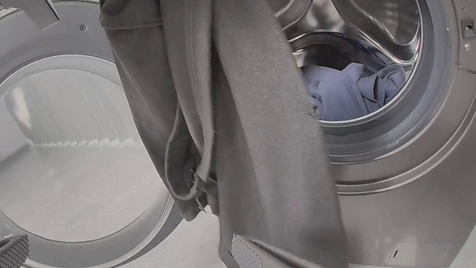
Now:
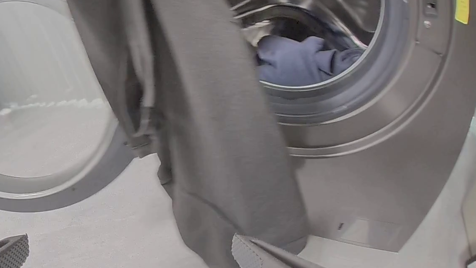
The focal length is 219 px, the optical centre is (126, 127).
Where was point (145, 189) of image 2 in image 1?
[195, 236]
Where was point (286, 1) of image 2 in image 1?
[319, 28]
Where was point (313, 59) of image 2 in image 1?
[357, 87]
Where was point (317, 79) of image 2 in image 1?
[364, 109]
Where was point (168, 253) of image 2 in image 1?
out of view
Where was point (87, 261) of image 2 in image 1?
out of view
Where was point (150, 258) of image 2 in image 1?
out of view
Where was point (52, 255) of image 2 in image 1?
out of view
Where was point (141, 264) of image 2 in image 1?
out of view
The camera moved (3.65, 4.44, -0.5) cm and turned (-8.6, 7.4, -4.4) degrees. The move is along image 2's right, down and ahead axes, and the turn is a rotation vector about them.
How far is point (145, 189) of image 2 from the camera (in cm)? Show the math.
Match in image 1: (195, 236)
Lens distortion: too large to triangulate
Estimated depth ≈ 71.6 cm
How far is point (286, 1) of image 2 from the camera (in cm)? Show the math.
Match in image 1: (319, 28)
Lens distortion: too large to triangulate
Estimated depth ≈ 40.0 cm
